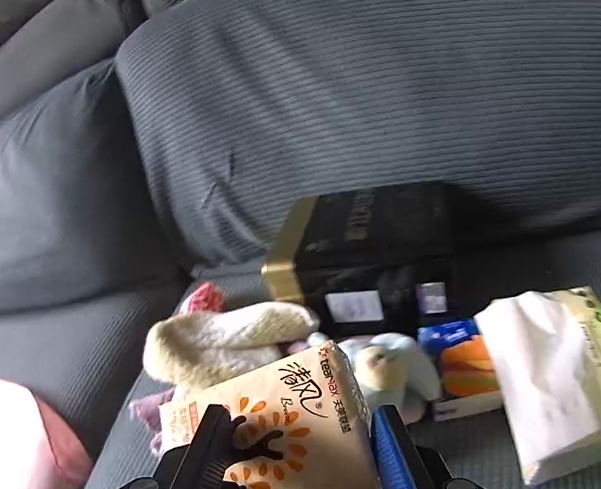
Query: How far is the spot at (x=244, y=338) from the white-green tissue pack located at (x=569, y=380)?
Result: approximately 24.2 cm
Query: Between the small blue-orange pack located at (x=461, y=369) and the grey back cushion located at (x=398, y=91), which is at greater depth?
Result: the grey back cushion
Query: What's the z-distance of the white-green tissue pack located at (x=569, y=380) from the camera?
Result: approximately 17.9 cm
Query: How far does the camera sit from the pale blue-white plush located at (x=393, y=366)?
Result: approximately 19.6 cm
